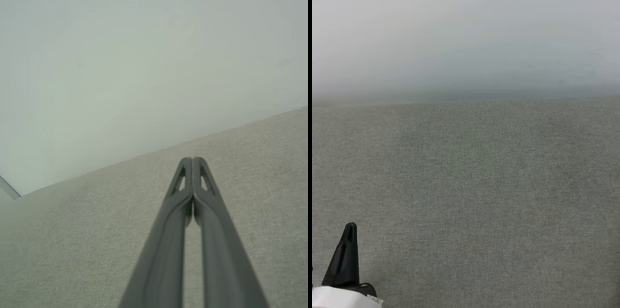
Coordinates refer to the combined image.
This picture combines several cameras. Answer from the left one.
Question: the camera and point (136, 238) less than 20 inches apart?
Answer: Yes.

Question: So how far away from us is point (100, 74) in this picture?
Answer: Approximately 25.6 inches.

Question: What distance is point (48, 42) from the camera at?
Answer: Approximately 25.3 inches.

Question: How far off is point (48, 42) from point (136, 238)?
Answer: Approximately 24.7 inches.

Question: From the camera's viewpoint, is point (85, 59) closer in than point (102, 241)?
Answer: No.

Question: Point (102, 241) is how far from point (123, 133)?
Answer: Approximately 18.4 inches.

Question: Say the depth of point (123, 133).
Answer: Approximately 28.9 inches.

